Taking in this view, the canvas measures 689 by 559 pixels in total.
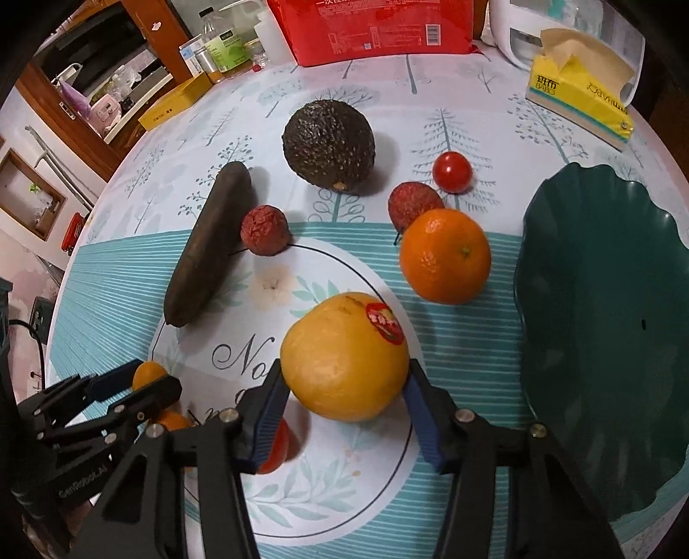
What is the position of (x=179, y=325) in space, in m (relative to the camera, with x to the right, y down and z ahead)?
(-0.114, 0.021, 0.154)

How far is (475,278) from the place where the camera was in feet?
0.34

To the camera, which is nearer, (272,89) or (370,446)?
(370,446)

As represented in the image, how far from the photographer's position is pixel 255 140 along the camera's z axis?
9.06 inches

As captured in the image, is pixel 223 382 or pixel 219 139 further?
pixel 219 139

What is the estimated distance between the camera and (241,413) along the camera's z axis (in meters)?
0.08

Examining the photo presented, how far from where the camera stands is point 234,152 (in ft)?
0.76

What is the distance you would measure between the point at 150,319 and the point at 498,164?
0.31m

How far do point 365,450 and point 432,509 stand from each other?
0.05 metres

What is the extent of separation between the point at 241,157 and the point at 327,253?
16.1 cm

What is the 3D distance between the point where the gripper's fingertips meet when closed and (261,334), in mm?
57

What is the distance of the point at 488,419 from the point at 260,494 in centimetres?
13.3

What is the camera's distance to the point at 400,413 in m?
0.12

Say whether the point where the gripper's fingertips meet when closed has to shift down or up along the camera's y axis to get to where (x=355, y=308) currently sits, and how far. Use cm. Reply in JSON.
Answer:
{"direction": "up", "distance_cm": 3.2}

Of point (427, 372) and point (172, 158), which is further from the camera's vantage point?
point (172, 158)

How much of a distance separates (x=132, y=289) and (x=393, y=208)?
0.816ft

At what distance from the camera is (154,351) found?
0.17 meters

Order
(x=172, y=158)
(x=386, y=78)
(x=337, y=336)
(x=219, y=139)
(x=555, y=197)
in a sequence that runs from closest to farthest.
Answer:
(x=337, y=336), (x=555, y=197), (x=386, y=78), (x=219, y=139), (x=172, y=158)

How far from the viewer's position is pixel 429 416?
7.6cm

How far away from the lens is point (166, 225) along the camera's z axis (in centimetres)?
21.6

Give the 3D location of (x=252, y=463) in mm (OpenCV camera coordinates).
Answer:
(-27, 48, 61)

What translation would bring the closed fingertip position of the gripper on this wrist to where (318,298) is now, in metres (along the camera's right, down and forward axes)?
(-0.017, -0.035, 0.021)

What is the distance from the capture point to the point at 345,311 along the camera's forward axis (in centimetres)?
9.6

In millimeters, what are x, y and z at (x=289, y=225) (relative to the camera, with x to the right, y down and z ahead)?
(-39, -48, 174)

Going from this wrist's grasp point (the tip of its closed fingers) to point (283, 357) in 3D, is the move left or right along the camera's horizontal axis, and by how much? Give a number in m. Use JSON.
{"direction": "left", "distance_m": 0.025}

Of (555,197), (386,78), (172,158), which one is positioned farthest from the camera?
(172,158)

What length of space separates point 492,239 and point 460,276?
58mm
